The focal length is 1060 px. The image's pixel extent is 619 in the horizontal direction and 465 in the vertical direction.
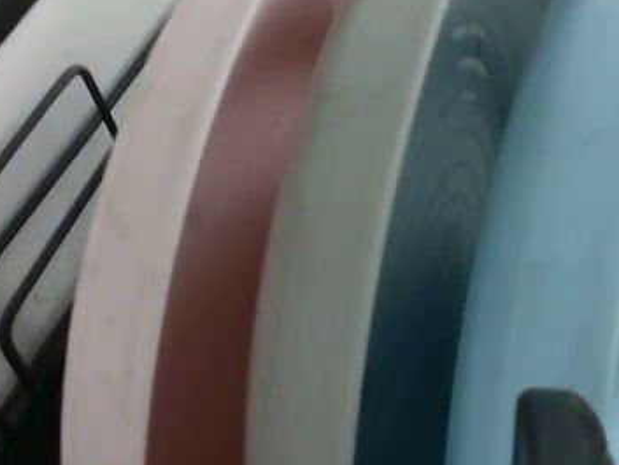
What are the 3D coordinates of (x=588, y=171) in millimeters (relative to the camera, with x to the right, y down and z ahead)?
(37, -8, 139)

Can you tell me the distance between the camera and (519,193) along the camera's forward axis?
0.473 feet

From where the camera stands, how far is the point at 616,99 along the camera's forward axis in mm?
142

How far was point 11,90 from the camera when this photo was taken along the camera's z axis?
0.997 feet

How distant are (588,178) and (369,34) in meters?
0.038

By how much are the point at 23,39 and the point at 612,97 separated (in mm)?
205

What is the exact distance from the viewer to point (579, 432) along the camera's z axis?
0.103 metres

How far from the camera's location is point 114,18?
338mm

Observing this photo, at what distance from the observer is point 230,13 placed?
0.523 feet

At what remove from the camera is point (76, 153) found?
1.087 feet

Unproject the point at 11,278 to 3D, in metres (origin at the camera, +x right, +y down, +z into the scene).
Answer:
(-0.090, 0.014, 0.328)

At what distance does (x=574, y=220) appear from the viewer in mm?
137

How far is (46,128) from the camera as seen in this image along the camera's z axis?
1.050ft

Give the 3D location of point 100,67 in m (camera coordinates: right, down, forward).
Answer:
(-0.066, -0.052, 0.337)
